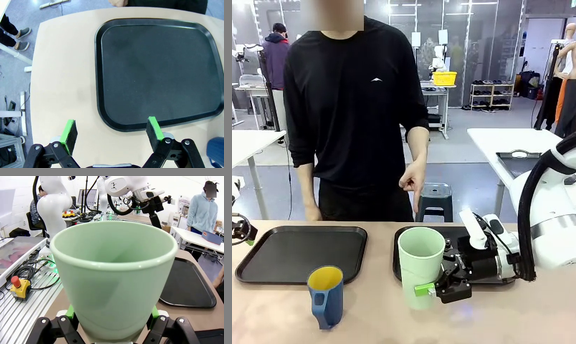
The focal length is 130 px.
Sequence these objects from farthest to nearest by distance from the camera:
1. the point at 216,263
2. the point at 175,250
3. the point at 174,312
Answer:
the point at 216,263 > the point at 174,312 > the point at 175,250

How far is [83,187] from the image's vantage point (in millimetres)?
3575

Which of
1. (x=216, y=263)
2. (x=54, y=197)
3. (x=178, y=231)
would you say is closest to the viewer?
(x=54, y=197)

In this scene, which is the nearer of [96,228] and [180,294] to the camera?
[96,228]

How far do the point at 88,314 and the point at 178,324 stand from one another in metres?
0.07

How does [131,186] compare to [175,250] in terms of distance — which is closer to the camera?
[175,250]

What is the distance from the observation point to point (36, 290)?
0.51m

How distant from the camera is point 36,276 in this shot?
23.14 inches

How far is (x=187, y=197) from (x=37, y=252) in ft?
17.30

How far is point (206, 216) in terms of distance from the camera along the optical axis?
130.8cm

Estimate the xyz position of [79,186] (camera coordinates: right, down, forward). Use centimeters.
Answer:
(-107.8, -253.6, 356.6)

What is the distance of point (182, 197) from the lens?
12.882 ft

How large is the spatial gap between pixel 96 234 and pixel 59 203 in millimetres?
523

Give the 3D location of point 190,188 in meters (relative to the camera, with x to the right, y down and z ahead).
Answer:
(3.012, -2.860, 3.638)

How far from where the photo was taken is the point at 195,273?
51.1 centimetres

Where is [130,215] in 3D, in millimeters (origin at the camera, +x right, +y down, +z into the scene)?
(249, -673, 1711)

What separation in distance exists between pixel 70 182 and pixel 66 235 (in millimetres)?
4329

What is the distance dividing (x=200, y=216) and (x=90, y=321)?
6.246 feet

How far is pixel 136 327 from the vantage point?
0.274 ft

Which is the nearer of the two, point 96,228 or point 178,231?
point 96,228

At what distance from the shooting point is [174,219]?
406.1 centimetres

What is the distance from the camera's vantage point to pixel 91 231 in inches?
4.25

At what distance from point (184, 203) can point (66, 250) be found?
539.5cm
